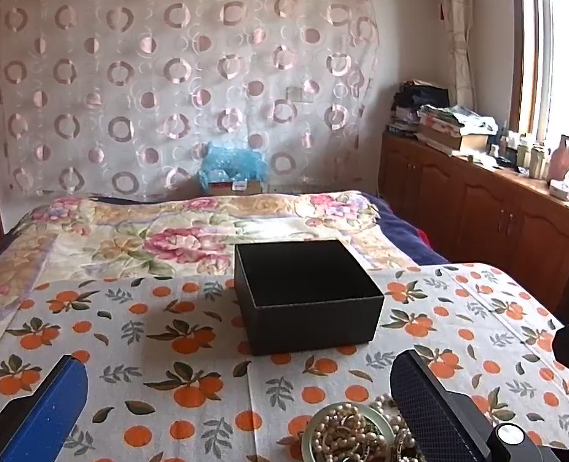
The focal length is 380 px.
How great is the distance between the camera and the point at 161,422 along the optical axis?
255 mm

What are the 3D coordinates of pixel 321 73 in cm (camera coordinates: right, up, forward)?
(23.7, 93.2, 210.4)

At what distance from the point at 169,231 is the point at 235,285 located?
91.2 cm

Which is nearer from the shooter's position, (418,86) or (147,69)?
(147,69)

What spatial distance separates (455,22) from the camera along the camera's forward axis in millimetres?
1838

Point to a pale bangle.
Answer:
(319, 451)

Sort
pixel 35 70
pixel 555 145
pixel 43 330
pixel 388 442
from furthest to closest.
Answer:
pixel 35 70
pixel 555 145
pixel 43 330
pixel 388 442

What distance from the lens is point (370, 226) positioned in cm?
143.6

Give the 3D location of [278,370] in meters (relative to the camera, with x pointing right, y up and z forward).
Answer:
(-0.003, -0.125, 0.326)

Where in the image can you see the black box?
(308, 300)

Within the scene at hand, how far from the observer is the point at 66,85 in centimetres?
173.9

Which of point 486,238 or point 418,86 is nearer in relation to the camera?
point 486,238

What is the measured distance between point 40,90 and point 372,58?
197.1 centimetres

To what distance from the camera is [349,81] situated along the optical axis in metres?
2.156

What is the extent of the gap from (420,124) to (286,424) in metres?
2.054

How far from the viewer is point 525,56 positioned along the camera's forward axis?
5.223ft

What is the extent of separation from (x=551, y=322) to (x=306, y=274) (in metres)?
0.351

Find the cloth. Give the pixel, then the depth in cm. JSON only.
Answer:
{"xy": [179, 386], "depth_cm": 29.5}

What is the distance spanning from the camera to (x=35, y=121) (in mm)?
1754

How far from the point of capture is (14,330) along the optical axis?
32.1cm
